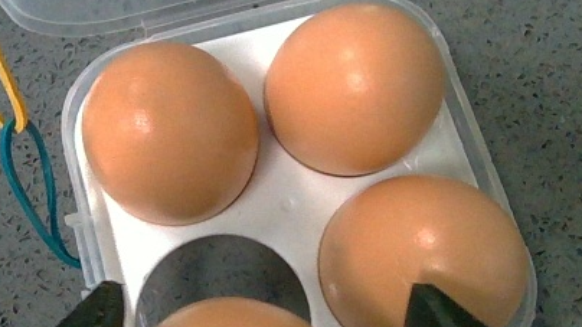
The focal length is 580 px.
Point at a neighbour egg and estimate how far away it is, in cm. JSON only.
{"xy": [424, 264], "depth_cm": 11.3}
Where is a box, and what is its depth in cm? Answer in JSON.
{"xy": [288, 205], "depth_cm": 14.3}
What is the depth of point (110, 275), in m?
0.135
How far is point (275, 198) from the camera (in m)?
0.143
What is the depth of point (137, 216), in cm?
13.7
